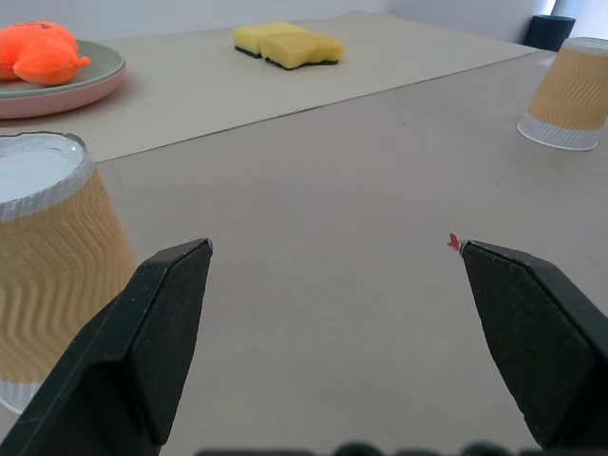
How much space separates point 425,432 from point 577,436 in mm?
87

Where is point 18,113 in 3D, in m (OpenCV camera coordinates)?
(-0.245, -0.100, 0.317)

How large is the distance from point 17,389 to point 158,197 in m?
0.141

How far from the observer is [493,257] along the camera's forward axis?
0.087 meters

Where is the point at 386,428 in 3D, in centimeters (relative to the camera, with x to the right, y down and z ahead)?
(3.1, 7.5, 14.0)

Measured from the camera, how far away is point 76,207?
0.118 m

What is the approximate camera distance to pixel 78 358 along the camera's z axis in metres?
0.058

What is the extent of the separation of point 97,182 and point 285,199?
0.467 feet

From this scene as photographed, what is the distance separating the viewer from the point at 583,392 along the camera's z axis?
0.060m

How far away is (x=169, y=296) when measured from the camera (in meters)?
0.073

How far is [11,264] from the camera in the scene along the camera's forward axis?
10.8 cm

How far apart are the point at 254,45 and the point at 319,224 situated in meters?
0.396

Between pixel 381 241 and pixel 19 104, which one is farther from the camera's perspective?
pixel 19 104

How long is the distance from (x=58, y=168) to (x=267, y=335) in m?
0.107

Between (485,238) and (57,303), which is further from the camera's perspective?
(485,238)

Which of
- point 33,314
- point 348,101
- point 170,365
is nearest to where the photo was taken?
point 170,365

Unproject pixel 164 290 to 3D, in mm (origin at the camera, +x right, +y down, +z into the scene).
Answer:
(-27, 12, 71)

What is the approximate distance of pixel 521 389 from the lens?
0.248ft

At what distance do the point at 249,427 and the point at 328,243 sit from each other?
11.4 cm

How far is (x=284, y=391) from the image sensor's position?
15.2 centimetres

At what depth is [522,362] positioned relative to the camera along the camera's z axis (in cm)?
7.6

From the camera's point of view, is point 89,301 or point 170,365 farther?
point 89,301

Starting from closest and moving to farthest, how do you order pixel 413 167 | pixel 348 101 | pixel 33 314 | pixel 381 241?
pixel 33 314 < pixel 381 241 < pixel 413 167 < pixel 348 101
